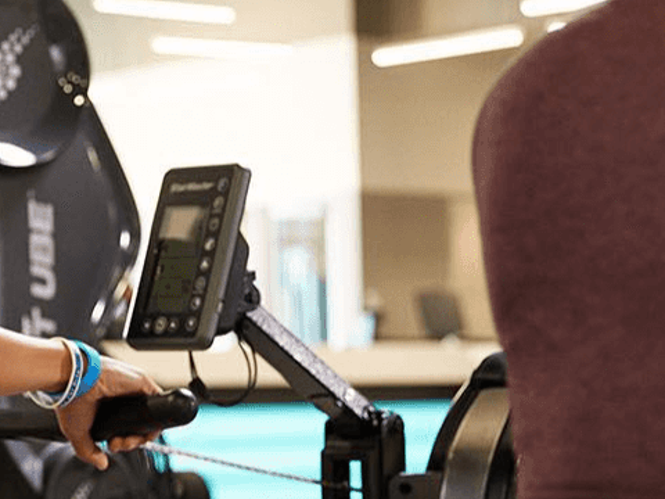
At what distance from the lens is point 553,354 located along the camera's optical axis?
3.74 feet

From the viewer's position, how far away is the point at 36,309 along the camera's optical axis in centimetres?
343

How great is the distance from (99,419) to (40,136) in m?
1.63

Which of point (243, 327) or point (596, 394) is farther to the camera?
point (243, 327)

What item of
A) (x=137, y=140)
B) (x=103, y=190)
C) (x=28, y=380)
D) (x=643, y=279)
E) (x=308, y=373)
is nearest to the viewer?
(x=643, y=279)

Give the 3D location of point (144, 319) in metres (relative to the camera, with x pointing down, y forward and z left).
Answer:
(0.07, 1.98, 0.18)

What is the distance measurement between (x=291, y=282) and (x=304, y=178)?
75cm

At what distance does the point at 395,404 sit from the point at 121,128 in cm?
283

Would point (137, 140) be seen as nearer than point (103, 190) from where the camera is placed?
No

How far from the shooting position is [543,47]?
1.13 metres

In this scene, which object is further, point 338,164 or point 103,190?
point 338,164

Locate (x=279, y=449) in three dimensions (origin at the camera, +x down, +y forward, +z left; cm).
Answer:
(78, 794, 21)

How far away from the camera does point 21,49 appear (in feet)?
11.0

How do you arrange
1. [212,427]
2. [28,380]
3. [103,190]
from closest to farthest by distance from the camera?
[28,380]
[103,190]
[212,427]

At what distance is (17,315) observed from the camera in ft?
11.1

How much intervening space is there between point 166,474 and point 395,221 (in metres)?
7.92

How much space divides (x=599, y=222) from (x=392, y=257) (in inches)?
411

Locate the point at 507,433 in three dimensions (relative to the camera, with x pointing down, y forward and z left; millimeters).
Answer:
(172, 1954, -163)

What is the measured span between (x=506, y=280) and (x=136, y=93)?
31.6ft

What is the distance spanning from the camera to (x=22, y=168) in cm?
335

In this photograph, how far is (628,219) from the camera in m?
1.09

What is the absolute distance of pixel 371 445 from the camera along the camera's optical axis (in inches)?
81.9

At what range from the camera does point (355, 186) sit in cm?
1146
